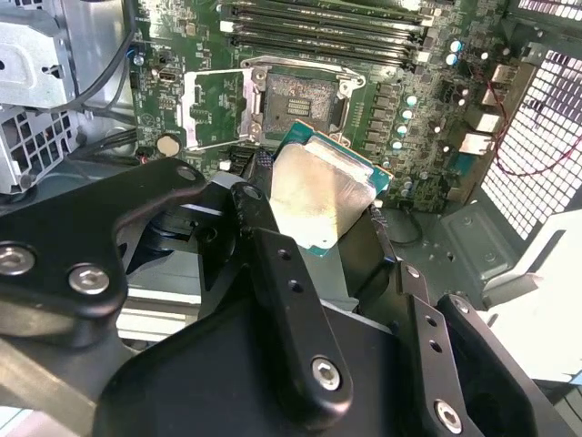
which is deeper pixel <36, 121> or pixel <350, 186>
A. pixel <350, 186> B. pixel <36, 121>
B
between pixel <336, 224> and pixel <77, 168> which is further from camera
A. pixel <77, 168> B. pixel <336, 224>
A
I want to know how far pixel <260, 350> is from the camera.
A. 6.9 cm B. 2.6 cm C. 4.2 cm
A
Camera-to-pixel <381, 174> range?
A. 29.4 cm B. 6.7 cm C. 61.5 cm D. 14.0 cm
D
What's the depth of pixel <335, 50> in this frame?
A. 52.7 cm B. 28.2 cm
B
